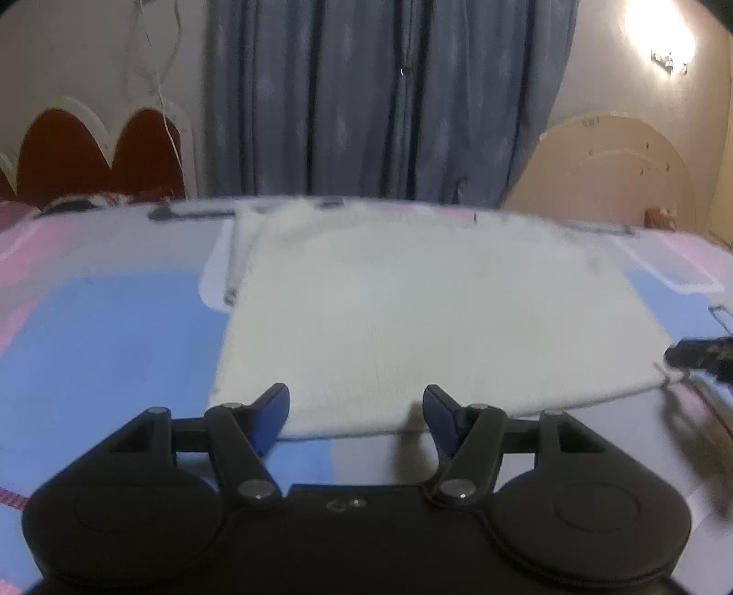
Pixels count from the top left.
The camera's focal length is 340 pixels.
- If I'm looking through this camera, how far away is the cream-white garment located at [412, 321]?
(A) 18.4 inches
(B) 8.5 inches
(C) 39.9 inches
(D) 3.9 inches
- (B) 8.5 inches
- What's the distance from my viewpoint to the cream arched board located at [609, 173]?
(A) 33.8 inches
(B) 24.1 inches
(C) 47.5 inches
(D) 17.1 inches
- (C) 47.5 inches
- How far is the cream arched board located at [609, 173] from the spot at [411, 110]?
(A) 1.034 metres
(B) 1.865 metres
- (A) 1.034 metres
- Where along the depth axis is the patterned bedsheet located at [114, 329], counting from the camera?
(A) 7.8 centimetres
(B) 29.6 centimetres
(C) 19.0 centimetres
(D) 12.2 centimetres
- (C) 19.0 centimetres
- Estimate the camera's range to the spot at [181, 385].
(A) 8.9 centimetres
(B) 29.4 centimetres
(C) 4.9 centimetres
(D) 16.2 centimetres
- (D) 16.2 centimetres
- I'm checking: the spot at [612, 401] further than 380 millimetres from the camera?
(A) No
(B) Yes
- (A) No
